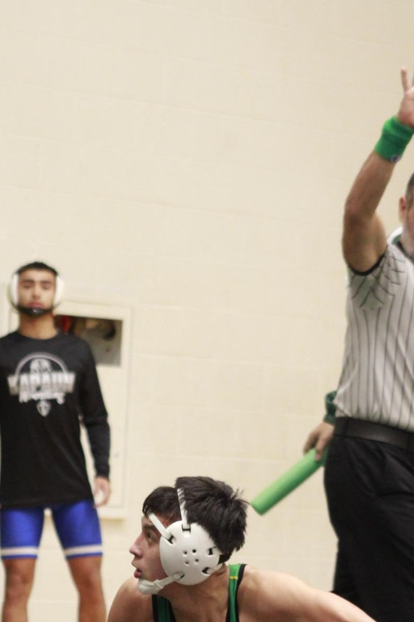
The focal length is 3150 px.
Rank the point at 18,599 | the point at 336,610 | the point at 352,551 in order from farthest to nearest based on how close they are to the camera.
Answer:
the point at 18,599
the point at 352,551
the point at 336,610

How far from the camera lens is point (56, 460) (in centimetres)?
1314

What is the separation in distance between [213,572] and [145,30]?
27.8 ft

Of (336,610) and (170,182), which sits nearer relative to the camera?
(336,610)

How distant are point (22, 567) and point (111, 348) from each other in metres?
2.17

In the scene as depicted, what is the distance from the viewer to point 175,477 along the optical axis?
15534 millimetres

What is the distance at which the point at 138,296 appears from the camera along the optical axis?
15.0 metres

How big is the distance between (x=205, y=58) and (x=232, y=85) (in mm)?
251

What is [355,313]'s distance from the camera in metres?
8.50

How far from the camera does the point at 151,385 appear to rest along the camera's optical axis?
15.1m

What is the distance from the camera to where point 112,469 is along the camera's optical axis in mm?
14829

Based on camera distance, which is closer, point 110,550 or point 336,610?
point 336,610

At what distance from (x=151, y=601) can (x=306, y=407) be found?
8953 millimetres

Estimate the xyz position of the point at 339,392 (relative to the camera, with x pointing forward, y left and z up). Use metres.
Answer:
(8.67, -0.36, -0.22)

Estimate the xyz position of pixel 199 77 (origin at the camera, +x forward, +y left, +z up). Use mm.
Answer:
(15400, 38, 1141)

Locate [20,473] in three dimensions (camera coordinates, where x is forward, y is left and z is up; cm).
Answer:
(1309, 78, -67)

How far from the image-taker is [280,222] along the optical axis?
52.2 feet

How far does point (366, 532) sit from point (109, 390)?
6.47 m

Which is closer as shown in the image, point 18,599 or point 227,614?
point 227,614

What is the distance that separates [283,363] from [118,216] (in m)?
1.46

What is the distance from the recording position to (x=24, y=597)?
13.0m

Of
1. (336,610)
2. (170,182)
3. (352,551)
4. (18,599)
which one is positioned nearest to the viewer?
(336,610)

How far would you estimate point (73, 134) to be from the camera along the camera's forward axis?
14.7 meters
